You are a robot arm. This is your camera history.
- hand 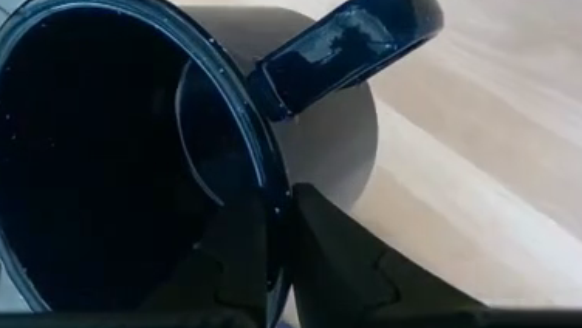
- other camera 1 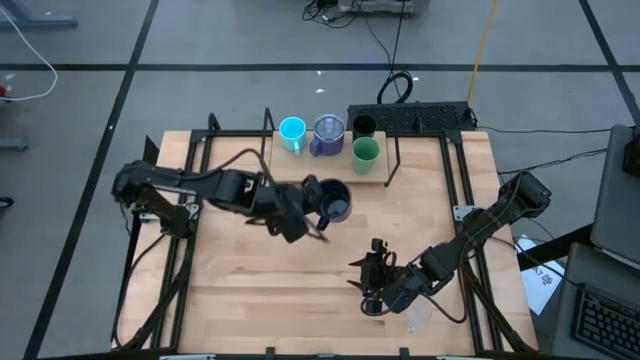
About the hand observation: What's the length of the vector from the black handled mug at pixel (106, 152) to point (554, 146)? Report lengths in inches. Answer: 10.8 in
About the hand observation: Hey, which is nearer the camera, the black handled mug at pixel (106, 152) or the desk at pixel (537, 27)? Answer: the black handled mug
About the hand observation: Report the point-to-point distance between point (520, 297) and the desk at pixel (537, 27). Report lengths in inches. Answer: 7.0 in
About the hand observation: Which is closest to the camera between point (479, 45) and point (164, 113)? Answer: point (164, 113)
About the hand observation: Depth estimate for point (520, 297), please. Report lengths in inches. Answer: 14.2 in
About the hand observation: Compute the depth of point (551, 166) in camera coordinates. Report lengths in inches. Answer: 12.9 in
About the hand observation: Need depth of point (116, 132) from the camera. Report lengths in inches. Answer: 6.3 in
